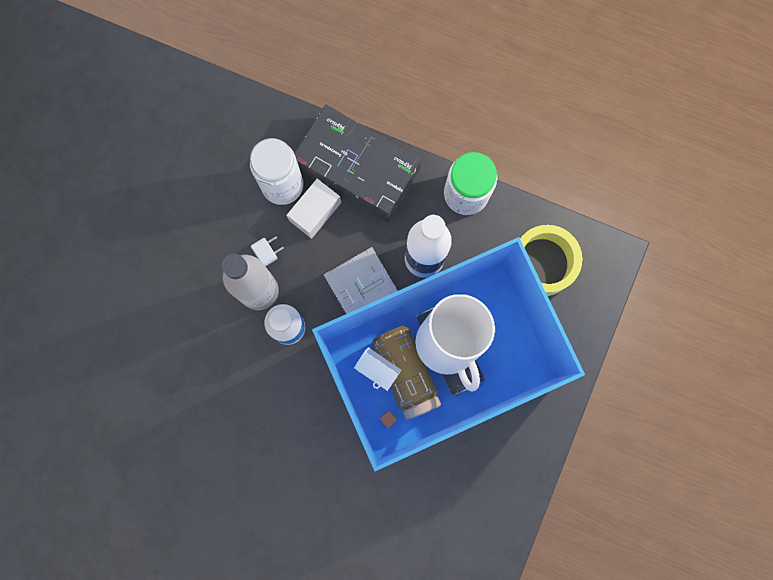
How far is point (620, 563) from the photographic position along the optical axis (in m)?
2.04

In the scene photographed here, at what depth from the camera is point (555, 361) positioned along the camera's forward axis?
127.4cm

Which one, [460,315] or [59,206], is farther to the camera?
[59,206]

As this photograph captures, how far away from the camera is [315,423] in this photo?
4.326 feet

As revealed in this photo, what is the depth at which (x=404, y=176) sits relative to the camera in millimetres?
1308

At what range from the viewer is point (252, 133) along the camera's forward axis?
1378mm

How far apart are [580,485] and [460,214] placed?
96.8 cm

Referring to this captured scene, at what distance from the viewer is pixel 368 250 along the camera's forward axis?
1327 mm

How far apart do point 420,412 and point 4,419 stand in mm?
612

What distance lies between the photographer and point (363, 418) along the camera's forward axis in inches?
51.85

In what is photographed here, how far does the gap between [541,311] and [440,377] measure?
19.5 centimetres

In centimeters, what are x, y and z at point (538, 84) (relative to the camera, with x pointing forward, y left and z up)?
(219.6, -37.4, 50.6)

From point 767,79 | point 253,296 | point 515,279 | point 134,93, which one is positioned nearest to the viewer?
point 253,296

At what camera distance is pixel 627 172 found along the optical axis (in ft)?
7.11

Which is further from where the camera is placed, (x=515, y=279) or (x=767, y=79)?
(x=767, y=79)

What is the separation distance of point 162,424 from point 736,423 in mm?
1386

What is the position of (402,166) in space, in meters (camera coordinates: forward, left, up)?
(1.310, -0.024, 0.181)
